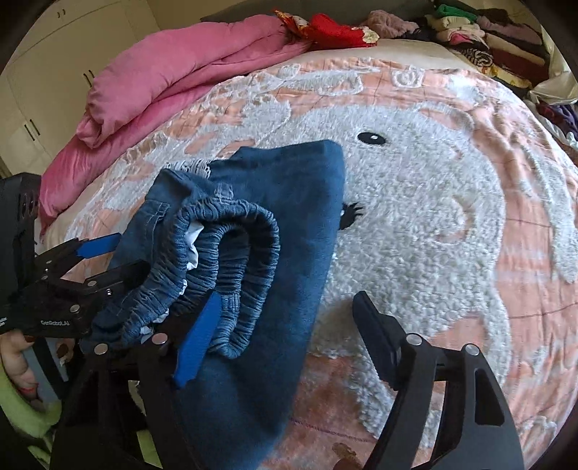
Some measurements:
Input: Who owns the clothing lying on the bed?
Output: The photo can't tell me who owns it.
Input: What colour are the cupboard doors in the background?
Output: The cupboard doors are white or cream.
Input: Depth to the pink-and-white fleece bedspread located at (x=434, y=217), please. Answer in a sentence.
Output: Its depth is about 12.7 cm.
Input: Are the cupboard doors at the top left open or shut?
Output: They are shut.
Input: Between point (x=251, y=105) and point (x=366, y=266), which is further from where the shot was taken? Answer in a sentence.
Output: Point (x=251, y=105) is further.
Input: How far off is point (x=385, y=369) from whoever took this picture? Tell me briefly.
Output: 6.6 cm or so.
